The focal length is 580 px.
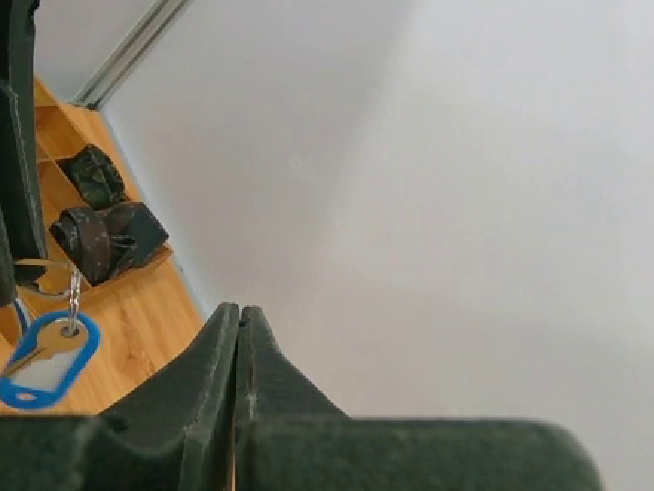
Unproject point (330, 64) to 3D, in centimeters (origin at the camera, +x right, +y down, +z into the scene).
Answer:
(0.4, -23.7, 76.0)

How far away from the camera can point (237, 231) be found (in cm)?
81.6

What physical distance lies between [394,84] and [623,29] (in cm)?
24.4

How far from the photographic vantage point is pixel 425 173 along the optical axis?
0.706 metres

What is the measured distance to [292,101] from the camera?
0.784 meters

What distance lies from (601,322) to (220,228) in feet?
1.612

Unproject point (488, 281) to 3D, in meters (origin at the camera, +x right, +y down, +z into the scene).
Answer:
(0.180, 0.041, 0.673)

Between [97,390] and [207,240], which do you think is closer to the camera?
[97,390]

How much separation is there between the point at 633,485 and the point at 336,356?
34.0 centimetres

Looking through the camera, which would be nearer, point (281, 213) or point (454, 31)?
point (454, 31)

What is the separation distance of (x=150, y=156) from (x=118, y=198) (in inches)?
7.89

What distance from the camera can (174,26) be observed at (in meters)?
0.873

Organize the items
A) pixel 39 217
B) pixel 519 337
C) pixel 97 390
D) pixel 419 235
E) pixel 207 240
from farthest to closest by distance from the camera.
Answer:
pixel 207 240 > pixel 419 235 > pixel 519 337 > pixel 97 390 > pixel 39 217

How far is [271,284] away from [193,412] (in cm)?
71.6

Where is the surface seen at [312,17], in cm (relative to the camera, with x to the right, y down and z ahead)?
(-2.0, -30.6, 77.3)

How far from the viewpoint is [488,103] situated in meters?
0.678

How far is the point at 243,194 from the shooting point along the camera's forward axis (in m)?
0.814

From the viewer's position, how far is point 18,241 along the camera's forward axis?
0.152 metres

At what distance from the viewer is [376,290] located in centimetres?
72.9

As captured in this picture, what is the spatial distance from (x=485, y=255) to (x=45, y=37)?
0.676 meters

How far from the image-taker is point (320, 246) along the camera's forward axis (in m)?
0.761

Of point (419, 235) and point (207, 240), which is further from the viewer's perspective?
point (207, 240)

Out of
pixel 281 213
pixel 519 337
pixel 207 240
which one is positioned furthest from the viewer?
pixel 207 240
